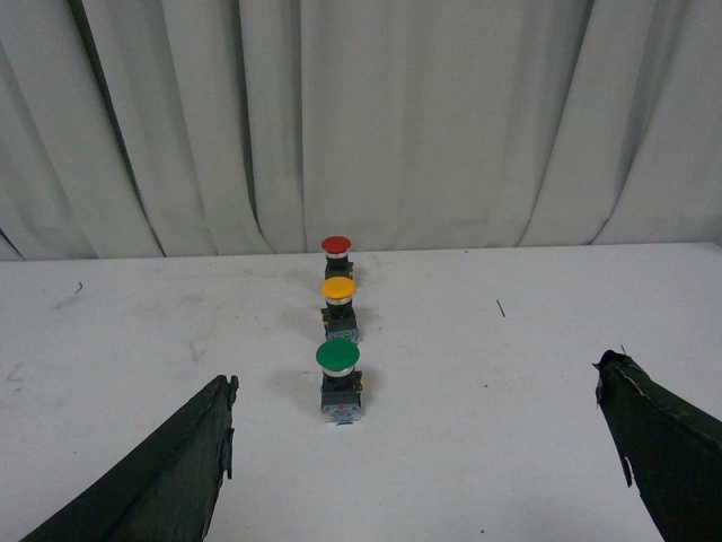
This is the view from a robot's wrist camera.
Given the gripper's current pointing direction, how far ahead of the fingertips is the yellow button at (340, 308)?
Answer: 32.6 centimeters.
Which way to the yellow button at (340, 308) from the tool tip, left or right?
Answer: Left.
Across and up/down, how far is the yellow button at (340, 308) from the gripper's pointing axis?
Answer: Left: 3.3 centimeters and down: 20.3 centimeters.
